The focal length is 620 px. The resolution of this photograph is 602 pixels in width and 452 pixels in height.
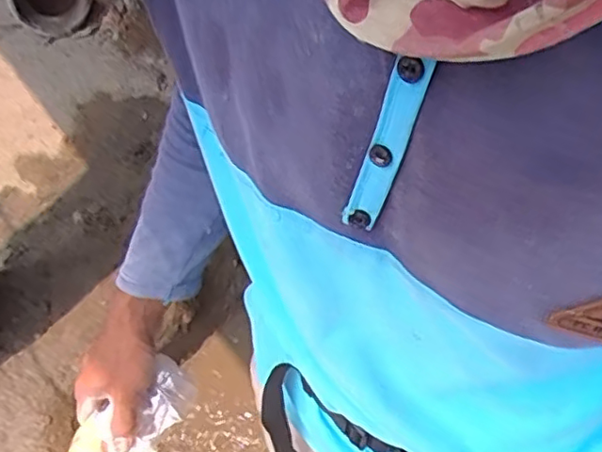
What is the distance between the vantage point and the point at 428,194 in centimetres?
25.1

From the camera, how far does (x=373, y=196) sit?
0.275 meters

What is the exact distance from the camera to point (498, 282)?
0.256 meters

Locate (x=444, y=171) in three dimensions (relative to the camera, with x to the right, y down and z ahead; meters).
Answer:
(0.056, -0.021, 0.239)

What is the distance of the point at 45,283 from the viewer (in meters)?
1.592

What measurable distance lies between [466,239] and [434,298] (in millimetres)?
51

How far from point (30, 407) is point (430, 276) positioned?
3.872 feet

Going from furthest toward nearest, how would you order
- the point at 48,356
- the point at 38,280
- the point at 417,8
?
the point at 38,280 > the point at 48,356 > the point at 417,8

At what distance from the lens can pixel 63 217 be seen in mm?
1795

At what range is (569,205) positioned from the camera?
22.1 centimetres

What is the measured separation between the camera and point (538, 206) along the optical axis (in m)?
0.226

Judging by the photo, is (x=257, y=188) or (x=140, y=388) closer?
(x=257, y=188)

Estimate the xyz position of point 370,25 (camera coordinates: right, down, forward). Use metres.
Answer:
(0.023, -0.067, 0.210)

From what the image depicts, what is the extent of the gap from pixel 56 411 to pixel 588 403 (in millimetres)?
1125

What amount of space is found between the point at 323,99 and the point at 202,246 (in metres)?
0.349

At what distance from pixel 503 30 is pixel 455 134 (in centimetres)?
5.2

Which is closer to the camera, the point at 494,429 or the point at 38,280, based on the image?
the point at 494,429

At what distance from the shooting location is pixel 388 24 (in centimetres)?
21.0

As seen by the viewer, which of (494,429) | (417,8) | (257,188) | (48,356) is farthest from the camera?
(48,356)

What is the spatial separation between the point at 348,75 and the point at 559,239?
4.02 inches

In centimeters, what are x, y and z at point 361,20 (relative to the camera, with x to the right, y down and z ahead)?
(2.1, -6.9, 21.1)

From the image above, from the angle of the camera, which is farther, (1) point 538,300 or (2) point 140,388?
(2) point 140,388

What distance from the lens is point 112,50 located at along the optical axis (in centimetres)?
218.6
